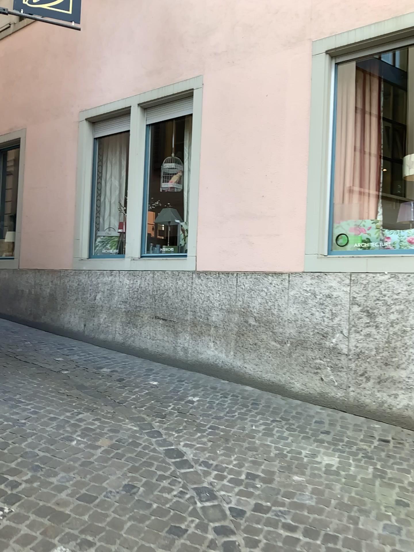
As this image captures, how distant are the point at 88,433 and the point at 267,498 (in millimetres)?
1358

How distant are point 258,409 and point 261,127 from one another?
2889mm

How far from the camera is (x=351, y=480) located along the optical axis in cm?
282

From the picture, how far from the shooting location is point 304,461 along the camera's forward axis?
3.06 meters

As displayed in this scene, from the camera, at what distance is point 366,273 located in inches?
166

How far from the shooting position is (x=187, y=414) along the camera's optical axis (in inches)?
151

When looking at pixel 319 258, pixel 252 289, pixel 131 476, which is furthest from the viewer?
pixel 252 289

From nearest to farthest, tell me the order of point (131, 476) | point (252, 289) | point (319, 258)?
1. point (131, 476)
2. point (319, 258)
3. point (252, 289)

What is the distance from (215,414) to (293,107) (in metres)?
3.10

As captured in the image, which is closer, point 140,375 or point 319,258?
point 319,258

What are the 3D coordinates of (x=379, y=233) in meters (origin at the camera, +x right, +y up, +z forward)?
(1.67, 0.40, 4.46)

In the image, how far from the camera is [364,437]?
11.7 ft

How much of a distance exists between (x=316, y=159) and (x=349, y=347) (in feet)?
6.05

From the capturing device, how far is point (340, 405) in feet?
13.8

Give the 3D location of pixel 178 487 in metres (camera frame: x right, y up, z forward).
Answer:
(-0.17, -1.22, 2.62)

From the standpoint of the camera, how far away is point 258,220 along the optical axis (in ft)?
16.1

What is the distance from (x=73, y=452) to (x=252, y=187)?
10.5ft

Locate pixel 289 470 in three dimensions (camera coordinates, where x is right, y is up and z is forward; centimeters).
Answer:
(52, -125, 292)

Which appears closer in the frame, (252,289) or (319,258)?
(319,258)

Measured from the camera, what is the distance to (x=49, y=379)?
173 inches

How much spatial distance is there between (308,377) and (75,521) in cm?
274

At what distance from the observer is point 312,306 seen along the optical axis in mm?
4465
